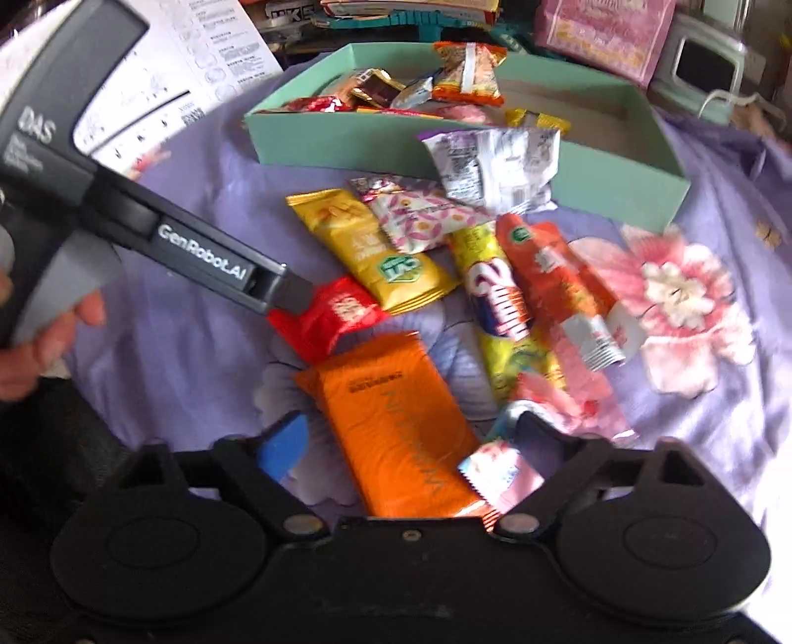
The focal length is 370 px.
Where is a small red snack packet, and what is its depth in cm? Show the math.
Position in the image: (342, 307)
Opposite edges: (287, 342), (365, 289)
Size in the image = sqrt((365 - 287)^2 + (342 - 289)^2) = 94 px
Actual size ≈ 5.3 cm
Depth = focal length * actual size / size in the image = 370 * 5.3 / 94 = 20.9 cm
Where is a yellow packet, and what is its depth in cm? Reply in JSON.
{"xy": [405, 283], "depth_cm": 21.0}
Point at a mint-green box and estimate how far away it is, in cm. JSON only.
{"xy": [619, 168], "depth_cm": 22.2}
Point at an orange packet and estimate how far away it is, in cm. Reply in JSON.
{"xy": [402, 432], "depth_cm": 15.6}
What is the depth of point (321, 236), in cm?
23.6
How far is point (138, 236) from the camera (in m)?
0.097
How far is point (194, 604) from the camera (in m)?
0.033
